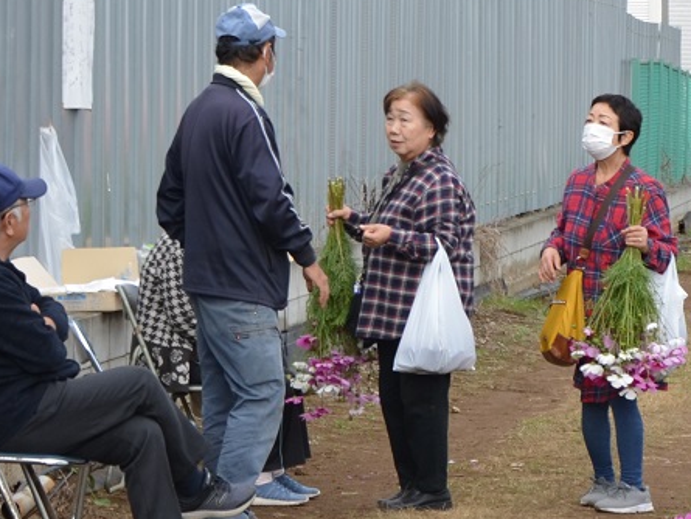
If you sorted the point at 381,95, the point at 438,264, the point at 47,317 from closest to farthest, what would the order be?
1. the point at 47,317
2. the point at 438,264
3. the point at 381,95

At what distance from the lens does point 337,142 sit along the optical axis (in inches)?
518

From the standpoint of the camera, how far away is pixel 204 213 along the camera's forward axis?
7258mm

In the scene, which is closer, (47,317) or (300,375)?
(47,317)

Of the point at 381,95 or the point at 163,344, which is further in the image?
the point at 381,95

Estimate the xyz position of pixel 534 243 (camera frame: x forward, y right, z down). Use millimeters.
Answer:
(17604, 1744, -150)

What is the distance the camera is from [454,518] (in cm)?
827

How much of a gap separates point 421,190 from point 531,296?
8.94 metres

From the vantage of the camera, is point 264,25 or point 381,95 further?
point 381,95

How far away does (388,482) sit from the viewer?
9319 millimetres

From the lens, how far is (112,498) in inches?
336

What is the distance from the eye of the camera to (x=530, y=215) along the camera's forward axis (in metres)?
18.1

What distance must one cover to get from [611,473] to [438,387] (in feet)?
3.31

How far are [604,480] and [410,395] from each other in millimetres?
1086

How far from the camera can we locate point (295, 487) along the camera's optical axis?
8.73m

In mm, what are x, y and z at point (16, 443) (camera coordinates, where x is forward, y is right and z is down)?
(6504, -1121, 627)

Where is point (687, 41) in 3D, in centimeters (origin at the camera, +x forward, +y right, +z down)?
(4184, 747, -477)

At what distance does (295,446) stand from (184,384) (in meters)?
0.69

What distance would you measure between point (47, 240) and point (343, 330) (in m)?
1.48

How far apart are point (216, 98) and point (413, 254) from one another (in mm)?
1250

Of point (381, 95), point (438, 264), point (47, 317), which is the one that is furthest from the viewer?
point (381, 95)

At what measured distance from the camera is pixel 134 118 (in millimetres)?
9935

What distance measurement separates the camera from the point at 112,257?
8.70 metres
